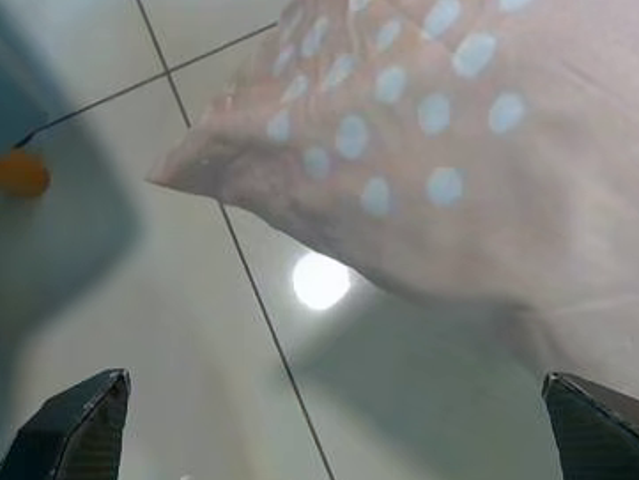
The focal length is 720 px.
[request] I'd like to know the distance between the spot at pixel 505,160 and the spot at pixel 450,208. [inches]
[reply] 1.0
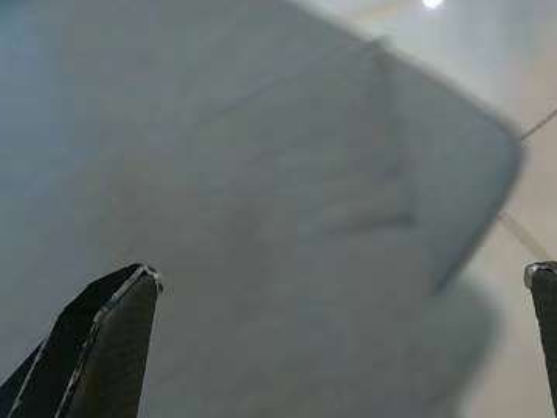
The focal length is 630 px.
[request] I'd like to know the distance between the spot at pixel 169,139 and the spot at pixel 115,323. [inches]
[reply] 12.6
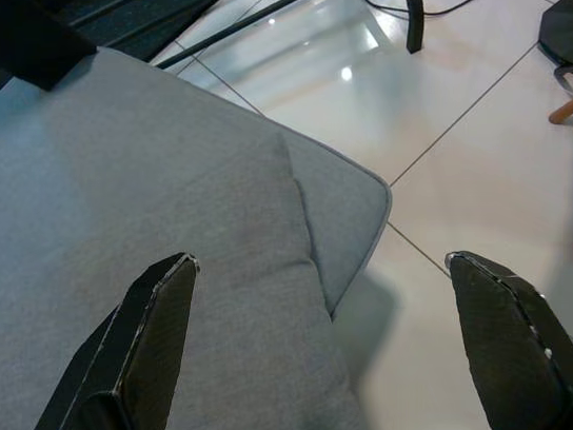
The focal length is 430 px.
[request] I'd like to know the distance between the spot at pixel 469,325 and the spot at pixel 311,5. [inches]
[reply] 38.6
